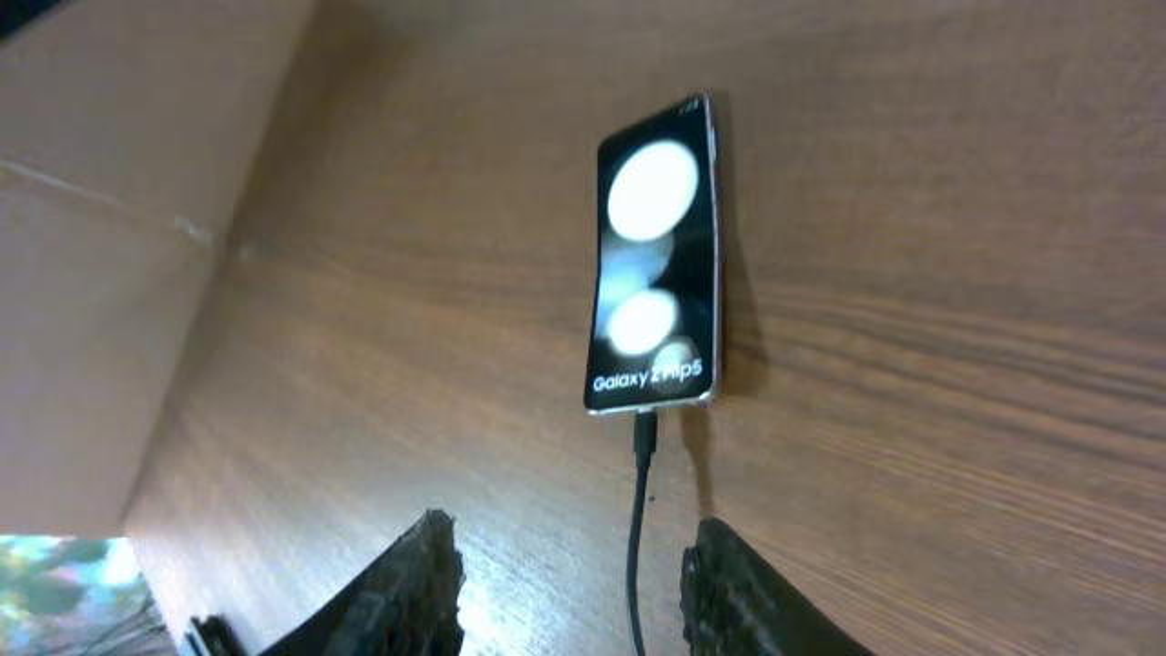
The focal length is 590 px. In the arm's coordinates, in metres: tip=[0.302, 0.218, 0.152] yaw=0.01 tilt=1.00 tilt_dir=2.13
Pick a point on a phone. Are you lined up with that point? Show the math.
Phone: pixel (653, 354)
Going straight down, the gripper lands at: (861, 551)
Error right in the image ~ -0.076 m
Error up in the image ~ 0.086 m
Image right, in the arm's axes = (cos(yaw), sin(yaw)) = (cos(0.01), sin(0.01)) = (1.000, 0.010)
Image up, in the arm's axes = (-sin(yaw), cos(yaw)) = (-0.010, 1.000)
Move = error right * image right + error up * image up = -0.076 * (1.000, 0.010) + 0.086 * (-0.010, 1.000) = (-0.077, 0.085) m
New position = tip + move = (0.302, 0.218) + (-0.077, 0.085) = (0.225, 0.303) m
Length of the move = sqrt((-0.077)**2 + 0.085**2) = 0.115 m
Lined up (within 0.02 m)? 0.115 >= 0.02, so no
